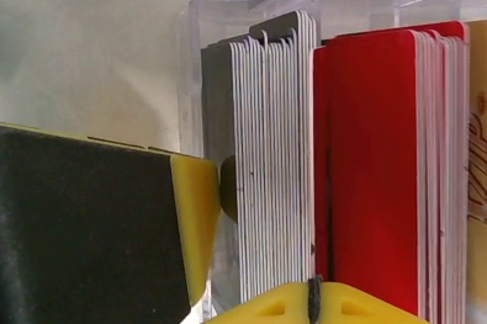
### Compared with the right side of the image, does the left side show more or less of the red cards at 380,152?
Less

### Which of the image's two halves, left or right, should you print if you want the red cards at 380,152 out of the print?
Left

